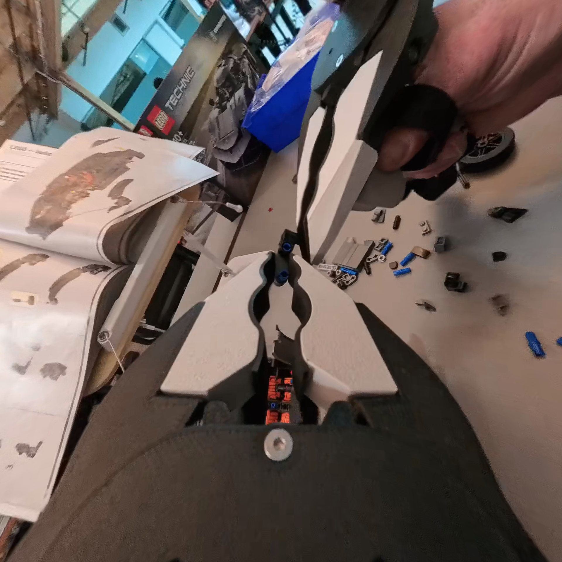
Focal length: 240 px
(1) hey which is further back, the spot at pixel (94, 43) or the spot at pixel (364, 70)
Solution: The spot at pixel (94, 43) is the farther one.
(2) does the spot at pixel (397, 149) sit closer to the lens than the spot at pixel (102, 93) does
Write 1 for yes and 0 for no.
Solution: 1
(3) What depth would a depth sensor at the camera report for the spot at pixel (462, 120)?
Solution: About 6.1 inches.
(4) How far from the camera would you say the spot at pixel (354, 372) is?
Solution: 2.7 inches, roughly.
